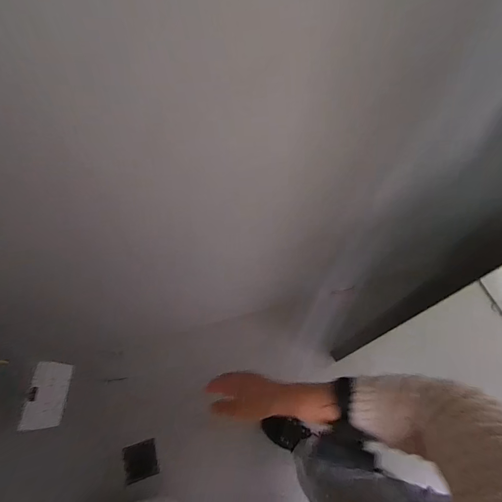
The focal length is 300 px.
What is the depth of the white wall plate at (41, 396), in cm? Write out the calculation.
Edges: (53, 361), (36, 430)
Physical span ≈ 14.1 cm
Span in the image = √((53 - 36)² + (430 - 361)²) = 71 px
Distance = focal length · physical span / span in the image = 300 · 14.1 / 71 = 59.6 cm
